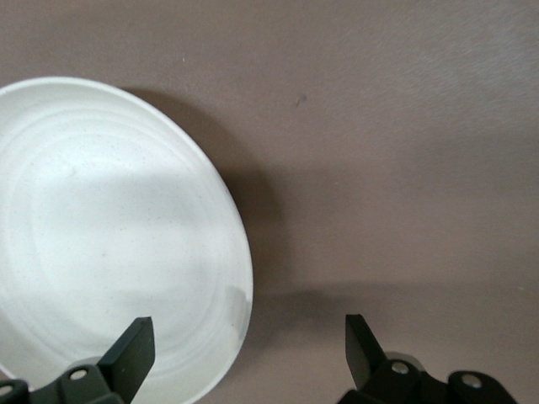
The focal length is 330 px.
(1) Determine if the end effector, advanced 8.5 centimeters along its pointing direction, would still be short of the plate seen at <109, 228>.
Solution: nope
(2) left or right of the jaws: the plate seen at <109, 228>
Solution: left
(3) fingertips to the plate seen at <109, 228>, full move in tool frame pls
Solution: 8.6 centimeters to the left / 4.1 centimeters up / 3.6 centimeters forward
